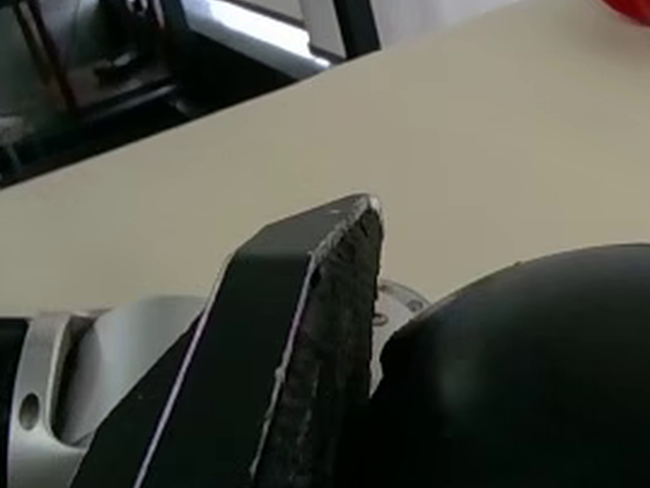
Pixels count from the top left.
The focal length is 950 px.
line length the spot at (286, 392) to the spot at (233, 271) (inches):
0.5
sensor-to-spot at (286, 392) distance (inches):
2.7
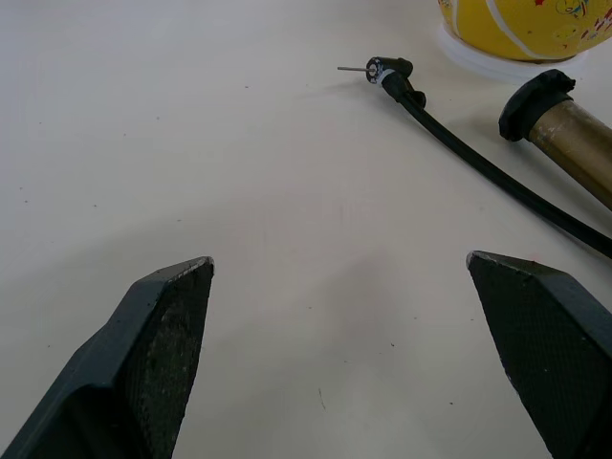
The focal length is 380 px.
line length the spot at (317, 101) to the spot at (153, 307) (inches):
7.7
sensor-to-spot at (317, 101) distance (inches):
9.3
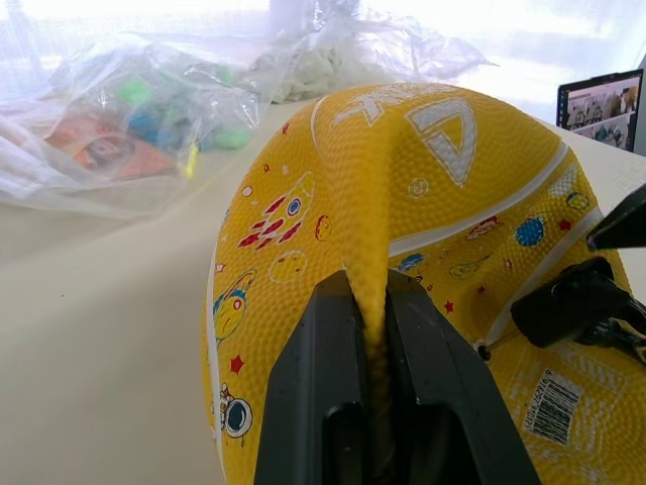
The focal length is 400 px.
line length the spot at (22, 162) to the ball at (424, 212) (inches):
11.9
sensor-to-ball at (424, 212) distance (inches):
4.2
